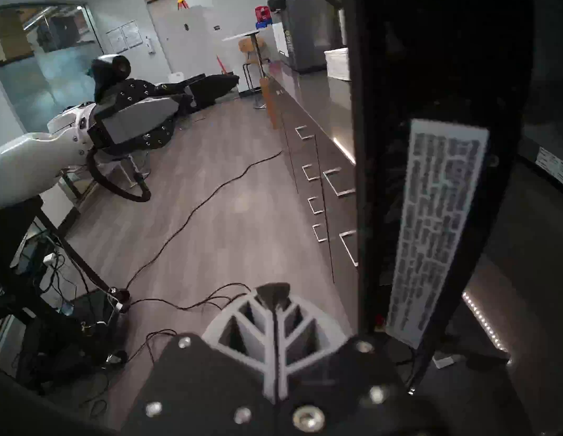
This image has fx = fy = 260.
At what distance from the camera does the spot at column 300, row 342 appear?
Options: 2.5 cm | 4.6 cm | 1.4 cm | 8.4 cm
8.4 cm

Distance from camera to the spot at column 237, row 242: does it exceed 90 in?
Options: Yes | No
No

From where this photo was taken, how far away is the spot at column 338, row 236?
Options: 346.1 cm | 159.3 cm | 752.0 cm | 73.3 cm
73.3 cm

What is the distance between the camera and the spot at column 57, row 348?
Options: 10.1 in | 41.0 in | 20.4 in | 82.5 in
41.0 in

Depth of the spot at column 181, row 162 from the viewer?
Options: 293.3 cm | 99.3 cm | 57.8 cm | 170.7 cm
293.3 cm

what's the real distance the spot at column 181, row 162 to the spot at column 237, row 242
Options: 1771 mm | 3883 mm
1771 mm

